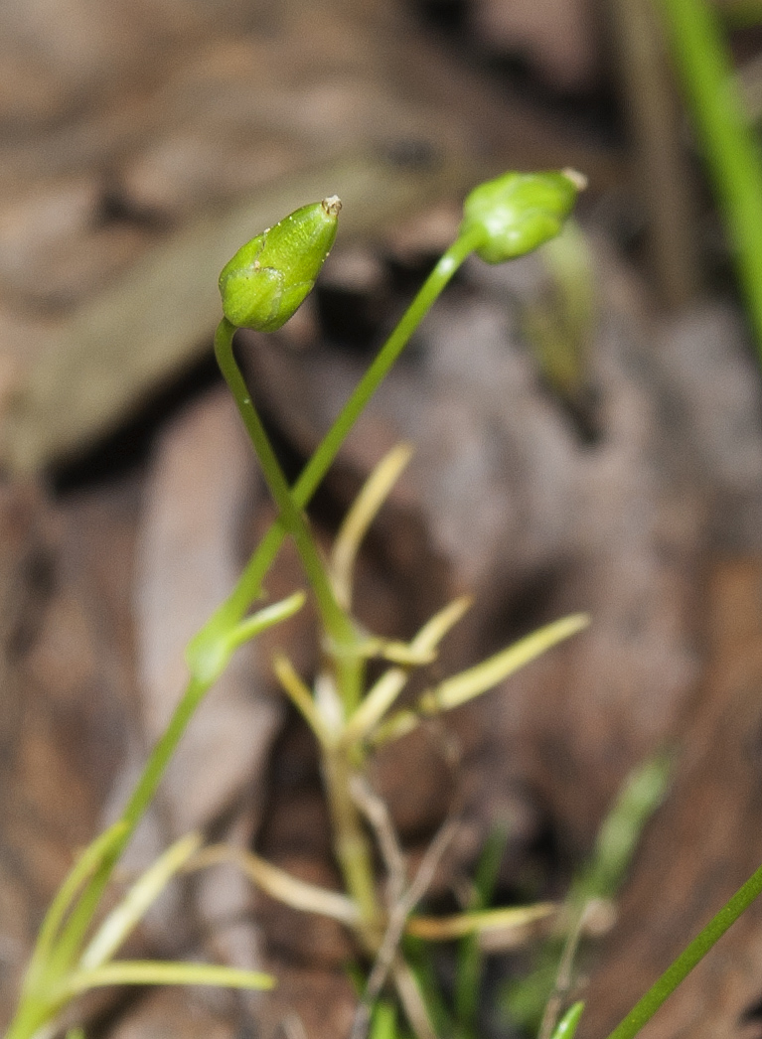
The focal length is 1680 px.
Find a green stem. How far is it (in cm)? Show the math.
Pixel: (255, 580)
Opposite edges: (63, 961), (474, 237)
Apparent size = √((474 − 63)² + (961 − 237)²) = 833 px
Actual size ≈ 1.5 cm
Depth = focal length × actual size ÷ apparent size = 1680 × 1.5 ÷ 833 = 3.0 cm
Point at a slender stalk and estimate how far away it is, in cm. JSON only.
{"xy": [344, 426], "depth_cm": 2.9}
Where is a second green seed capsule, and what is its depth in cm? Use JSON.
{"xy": [278, 267], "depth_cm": 2.6}
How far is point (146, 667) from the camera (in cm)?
3.9
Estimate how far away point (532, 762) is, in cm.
4.4
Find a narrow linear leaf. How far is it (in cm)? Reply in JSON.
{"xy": [162, 976], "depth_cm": 3.3}
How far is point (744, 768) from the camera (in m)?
0.038
